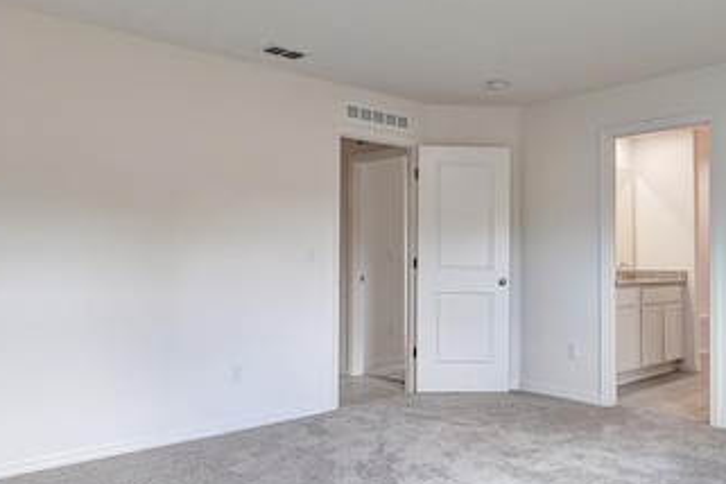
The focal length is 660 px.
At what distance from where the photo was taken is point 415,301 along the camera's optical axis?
17.7 feet

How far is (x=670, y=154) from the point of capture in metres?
6.56

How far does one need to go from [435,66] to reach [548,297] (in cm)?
207

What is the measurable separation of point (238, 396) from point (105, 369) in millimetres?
861

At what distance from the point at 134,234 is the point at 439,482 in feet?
7.28

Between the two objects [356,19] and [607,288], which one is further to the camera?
[607,288]

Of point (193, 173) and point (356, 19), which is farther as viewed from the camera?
point (193, 173)

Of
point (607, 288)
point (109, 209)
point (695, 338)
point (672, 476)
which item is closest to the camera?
point (672, 476)

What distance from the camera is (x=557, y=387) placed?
16.6 feet

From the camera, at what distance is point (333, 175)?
15.9 feet

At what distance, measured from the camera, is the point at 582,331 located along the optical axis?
4.88 meters

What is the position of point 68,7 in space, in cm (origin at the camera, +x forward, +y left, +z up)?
(358, 146, 118)

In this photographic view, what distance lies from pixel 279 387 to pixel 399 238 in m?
2.59

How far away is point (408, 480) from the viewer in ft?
10.4

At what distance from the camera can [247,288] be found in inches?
174

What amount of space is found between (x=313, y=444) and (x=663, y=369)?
12.8 ft

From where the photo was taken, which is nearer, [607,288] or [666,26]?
[666,26]

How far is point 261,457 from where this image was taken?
12.0 ft

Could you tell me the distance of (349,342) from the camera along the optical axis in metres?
6.36

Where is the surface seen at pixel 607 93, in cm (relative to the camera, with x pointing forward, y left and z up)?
(477, -185, 111)

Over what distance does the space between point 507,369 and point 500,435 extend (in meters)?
1.40

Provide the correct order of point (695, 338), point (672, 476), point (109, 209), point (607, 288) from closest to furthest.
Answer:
point (672, 476) < point (109, 209) < point (607, 288) < point (695, 338)

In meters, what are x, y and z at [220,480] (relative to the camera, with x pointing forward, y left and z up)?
(3.31, 0.68, -1.18)
